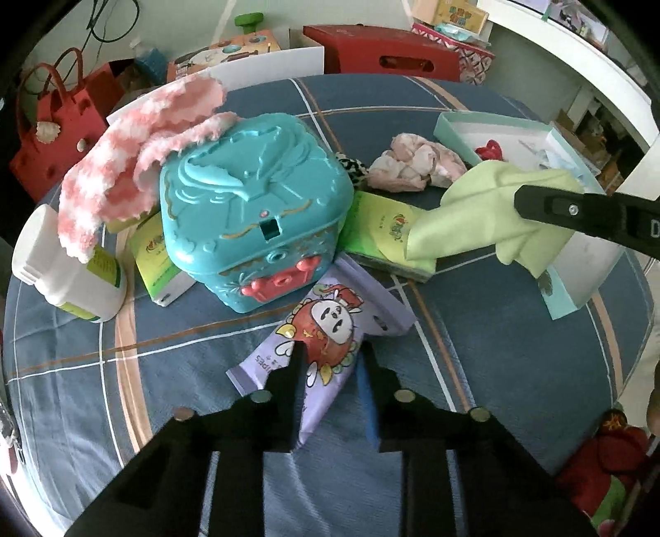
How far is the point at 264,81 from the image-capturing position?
32.0 centimetres

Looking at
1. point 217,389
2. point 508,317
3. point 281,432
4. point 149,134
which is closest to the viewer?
point 281,432

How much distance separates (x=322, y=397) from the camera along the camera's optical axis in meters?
0.114

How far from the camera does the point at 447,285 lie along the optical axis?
0.164 m

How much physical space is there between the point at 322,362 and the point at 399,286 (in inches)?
3.01

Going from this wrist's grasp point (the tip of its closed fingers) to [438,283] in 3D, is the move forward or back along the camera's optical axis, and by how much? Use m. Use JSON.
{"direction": "forward", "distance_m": 0.034}

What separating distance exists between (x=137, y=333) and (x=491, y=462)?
0.212 m

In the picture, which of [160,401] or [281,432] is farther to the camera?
[160,401]

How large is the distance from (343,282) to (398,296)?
0.044 m

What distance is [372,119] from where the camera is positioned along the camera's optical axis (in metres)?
0.240

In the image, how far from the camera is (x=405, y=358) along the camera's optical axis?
14.4cm

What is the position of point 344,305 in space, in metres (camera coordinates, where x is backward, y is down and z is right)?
(-0.129, 0.011, 0.008)

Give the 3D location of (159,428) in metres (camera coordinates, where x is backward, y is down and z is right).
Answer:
(-0.120, 0.096, -0.112)

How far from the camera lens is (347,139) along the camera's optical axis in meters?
0.222

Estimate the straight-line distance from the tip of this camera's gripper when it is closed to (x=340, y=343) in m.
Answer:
0.012

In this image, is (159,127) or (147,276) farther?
(147,276)

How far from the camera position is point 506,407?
0.129 m

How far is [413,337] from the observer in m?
0.150

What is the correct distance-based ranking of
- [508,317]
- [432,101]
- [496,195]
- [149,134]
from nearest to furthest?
[149,134] → [496,195] → [508,317] → [432,101]

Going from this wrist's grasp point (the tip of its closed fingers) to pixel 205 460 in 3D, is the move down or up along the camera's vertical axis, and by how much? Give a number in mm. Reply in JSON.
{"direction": "down", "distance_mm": 19}

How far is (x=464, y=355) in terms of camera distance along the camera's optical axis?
0.145 m

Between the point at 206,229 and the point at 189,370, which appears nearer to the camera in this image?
the point at 206,229

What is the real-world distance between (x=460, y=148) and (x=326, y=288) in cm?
19.8

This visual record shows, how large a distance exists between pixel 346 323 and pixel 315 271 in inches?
1.33

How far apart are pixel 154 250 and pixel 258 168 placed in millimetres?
111

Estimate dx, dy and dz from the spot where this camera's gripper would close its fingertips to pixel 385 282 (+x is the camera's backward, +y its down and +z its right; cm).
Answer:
(-3.3, -3.6, 3.8)

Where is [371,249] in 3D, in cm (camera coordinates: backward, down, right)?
(-15.0, -2.1, 2.6)
